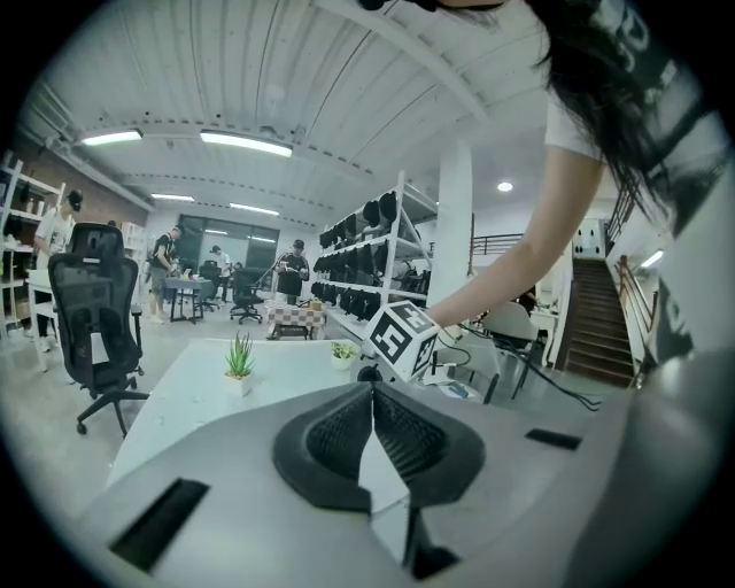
Question: Find the distance between the point at (362, 262) and the camera.
A) 1.03m
B) 1.55m
Answer: B

Question: Report the depth value at the point at (335, 383).
A) 0.43m
B) 0.25m
Answer: A

Question: Please determine how far apart the point at (217, 329) and the point at (316, 307) are.
A) 2.00m
B) 9.07m
C) 19.34m
D) 4.26m
Answer: A

Question: farther from camera: the point at (316, 307) than the point at (307, 198)?
A) No
B) Yes
Answer: A

Question: Kindly provide the distance between the point at (502, 246) and the point at (362, 262).
A) 11.02m
B) 17.90m
C) 29.09m
D) 6.78m
Answer: D

